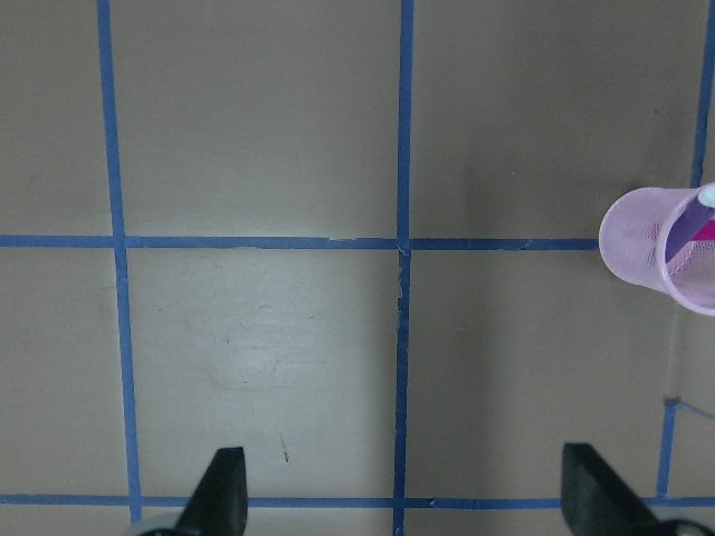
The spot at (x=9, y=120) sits 42.3 centimetres from the camera.
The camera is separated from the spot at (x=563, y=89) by 41.9 centimetres.
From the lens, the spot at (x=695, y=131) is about 42.4 centimetres away.
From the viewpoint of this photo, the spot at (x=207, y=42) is 41.3 centimetres away.
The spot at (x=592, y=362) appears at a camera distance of 45.5 centimetres.
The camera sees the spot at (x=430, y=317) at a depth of 44.9 centimetres.
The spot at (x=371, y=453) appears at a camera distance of 46.8 centimetres.
